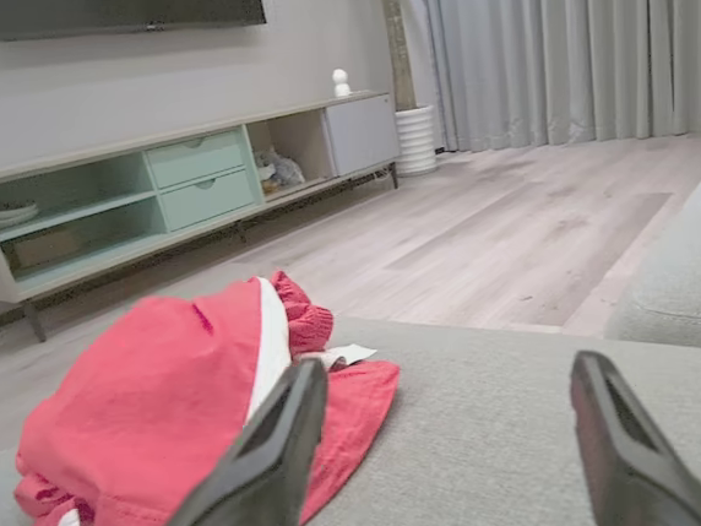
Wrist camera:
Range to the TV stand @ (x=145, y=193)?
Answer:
About 7.2 feet.
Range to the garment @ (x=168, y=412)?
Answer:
About 1.1 feet.
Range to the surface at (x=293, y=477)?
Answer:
About 0.3 feet.
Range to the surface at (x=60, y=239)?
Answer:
About 7.2 feet.
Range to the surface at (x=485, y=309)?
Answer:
About 4.8 feet.
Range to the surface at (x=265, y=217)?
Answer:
About 10.5 feet.
